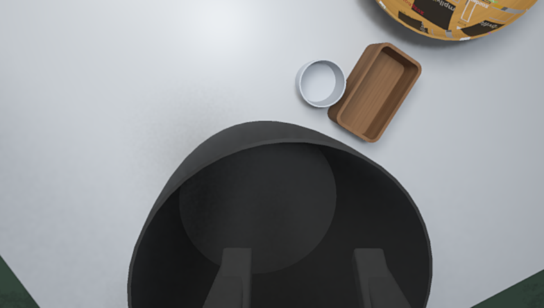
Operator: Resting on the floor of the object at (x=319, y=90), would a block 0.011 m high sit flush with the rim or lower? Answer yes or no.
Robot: Yes.
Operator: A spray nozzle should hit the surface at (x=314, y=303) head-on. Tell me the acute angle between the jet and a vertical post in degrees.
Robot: 83
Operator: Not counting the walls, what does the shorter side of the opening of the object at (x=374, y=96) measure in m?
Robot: 0.042
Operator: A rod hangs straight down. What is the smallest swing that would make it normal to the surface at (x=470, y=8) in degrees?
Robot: 38
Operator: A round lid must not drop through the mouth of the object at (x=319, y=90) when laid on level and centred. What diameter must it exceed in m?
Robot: 0.041
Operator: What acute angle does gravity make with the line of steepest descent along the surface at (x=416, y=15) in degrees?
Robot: 49
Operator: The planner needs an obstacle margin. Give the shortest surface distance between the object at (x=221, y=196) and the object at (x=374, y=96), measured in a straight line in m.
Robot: 0.022
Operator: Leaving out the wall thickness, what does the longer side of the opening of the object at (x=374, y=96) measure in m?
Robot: 0.080
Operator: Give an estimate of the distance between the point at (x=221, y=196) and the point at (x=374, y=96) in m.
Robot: 0.184
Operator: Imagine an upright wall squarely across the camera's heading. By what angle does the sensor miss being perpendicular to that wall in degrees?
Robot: 15
